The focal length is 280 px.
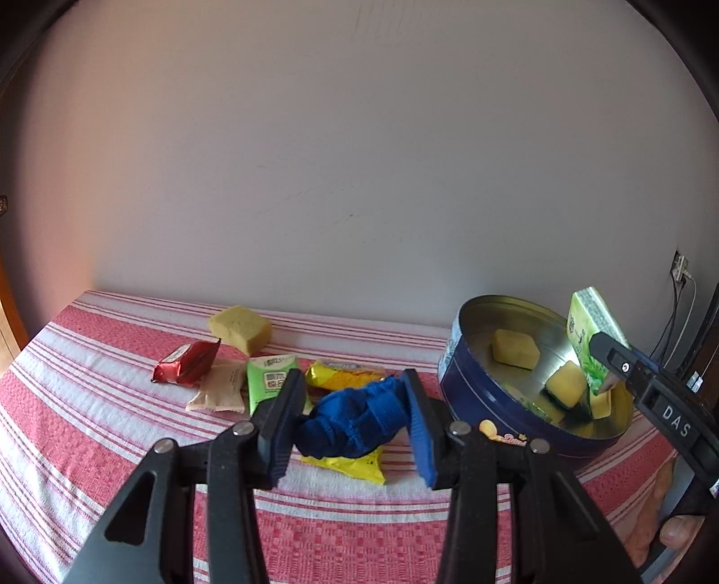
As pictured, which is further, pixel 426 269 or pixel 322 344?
pixel 426 269

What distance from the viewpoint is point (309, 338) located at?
0.318m

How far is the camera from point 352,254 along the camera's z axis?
0.336m

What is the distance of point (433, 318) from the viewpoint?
38.4cm

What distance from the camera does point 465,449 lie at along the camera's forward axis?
65 mm

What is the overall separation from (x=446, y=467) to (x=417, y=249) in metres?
0.299

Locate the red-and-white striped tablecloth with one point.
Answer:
[113, 404]

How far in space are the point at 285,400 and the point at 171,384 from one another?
0.204 m

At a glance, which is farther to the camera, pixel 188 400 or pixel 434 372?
pixel 434 372

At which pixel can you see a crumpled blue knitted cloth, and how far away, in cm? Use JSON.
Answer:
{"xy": [355, 420], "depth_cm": 8.8}

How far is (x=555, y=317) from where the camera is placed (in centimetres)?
33.4

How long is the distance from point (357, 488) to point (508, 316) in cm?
31.6

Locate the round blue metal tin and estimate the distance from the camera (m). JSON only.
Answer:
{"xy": [485, 386], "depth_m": 0.201}

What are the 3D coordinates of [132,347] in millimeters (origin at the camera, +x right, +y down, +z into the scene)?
(-255, 49, 242)

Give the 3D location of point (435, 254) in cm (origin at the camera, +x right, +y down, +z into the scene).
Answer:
(10.8, -6.6, 33.8)

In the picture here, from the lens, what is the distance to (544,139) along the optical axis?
24.9 centimetres

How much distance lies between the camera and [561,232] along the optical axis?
317 mm

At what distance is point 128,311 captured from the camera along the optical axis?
295 mm

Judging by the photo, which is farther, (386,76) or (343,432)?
(386,76)

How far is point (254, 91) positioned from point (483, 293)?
1.328ft
